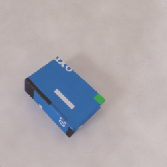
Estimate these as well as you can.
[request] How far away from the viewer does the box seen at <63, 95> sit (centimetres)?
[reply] 23.2 centimeters
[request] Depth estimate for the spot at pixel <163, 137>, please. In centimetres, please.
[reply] 26.1 centimeters
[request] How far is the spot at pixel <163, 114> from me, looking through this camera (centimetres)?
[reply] 27.6 centimeters
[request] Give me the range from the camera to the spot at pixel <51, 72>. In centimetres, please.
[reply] 24.2 centimeters
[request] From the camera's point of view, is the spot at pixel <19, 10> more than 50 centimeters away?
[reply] no
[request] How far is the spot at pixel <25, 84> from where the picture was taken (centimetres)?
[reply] 23.8 centimeters
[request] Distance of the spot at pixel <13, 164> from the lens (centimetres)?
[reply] 21.1 centimeters
